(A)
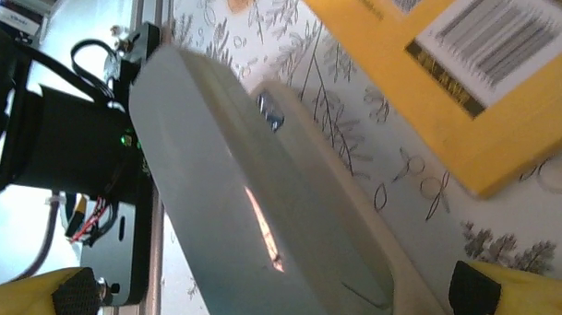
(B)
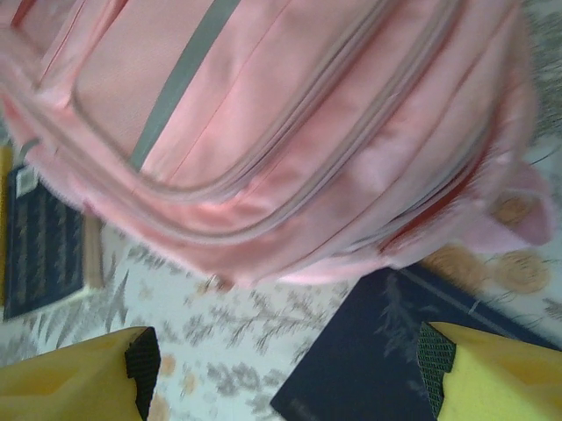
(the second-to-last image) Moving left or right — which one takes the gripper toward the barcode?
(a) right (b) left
a
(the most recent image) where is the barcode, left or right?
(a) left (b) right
a
